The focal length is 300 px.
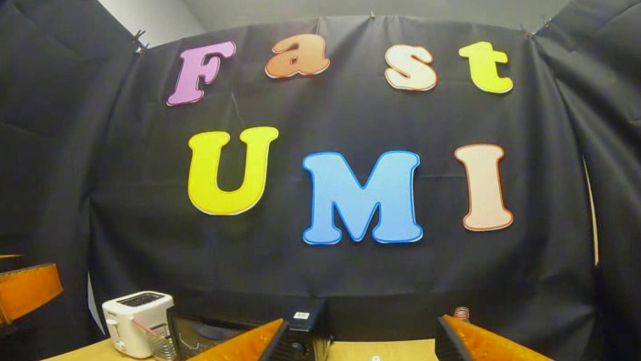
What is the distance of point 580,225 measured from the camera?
0.649 metres

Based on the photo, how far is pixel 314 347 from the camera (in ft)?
1.511

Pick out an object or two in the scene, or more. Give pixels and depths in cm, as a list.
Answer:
- oven [301, 350]: 45.6 cm
- toaster [137, 323]: 52.1 cm

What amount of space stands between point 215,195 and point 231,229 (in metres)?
0.137

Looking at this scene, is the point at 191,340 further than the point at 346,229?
No

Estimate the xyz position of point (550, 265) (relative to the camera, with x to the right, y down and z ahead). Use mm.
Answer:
(709, 290, 664)

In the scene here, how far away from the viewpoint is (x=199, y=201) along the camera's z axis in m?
0.894

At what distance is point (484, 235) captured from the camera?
2.449 ft

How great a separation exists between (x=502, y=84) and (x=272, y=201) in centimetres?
94.5

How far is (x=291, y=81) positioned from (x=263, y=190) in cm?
45.0

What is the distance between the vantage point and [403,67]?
95.5 cm

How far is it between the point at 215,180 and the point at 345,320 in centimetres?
62.9

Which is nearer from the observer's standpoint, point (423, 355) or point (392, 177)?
point (423, 355)

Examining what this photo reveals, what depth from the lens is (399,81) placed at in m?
0.936

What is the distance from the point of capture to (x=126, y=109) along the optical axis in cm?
105.3

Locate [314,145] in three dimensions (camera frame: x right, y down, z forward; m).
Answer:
(-0.021, -0.121, 0.895)

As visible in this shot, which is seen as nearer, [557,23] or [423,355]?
[423,355]

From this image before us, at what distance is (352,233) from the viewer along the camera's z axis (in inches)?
31.63
